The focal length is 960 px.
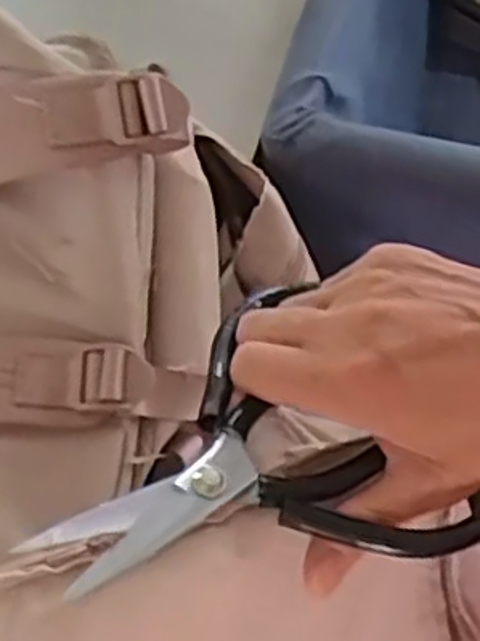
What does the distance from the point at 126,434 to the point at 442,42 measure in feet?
4.077

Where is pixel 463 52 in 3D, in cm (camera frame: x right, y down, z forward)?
(36.2, -43.5, 154.1)

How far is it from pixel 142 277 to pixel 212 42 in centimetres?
36.8

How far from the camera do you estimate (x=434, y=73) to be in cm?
158.9

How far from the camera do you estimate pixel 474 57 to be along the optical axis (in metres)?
1.536

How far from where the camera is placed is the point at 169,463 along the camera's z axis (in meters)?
0.498

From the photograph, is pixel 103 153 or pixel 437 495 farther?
pixel 103 153

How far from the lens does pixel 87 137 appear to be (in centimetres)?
45.8

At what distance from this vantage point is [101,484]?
1.575 feet

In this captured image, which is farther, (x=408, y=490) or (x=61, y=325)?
(x=61, y=325)

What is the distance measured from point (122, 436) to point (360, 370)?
18.5 cm

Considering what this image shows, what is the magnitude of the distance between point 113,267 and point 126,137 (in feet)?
0.235

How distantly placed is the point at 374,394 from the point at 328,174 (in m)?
0.376

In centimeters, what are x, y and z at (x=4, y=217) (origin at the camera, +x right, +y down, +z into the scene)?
(-12.2, -5.3, 50.0)

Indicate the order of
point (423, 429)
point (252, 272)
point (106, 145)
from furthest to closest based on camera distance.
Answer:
point (252, 272), point (106, 145), point (423, 429)

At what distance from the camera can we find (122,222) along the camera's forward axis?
500 mm

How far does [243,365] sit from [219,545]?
0.067m

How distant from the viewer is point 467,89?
1.521m

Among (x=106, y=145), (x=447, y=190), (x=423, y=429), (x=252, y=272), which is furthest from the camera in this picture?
(x=447, y=190)

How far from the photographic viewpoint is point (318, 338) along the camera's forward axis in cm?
35.0

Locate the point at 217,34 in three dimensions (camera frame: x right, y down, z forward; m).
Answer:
(-0.019, -0.240, 0.799)

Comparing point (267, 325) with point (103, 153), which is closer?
point (267, 325)

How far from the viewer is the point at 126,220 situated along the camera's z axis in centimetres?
50.1
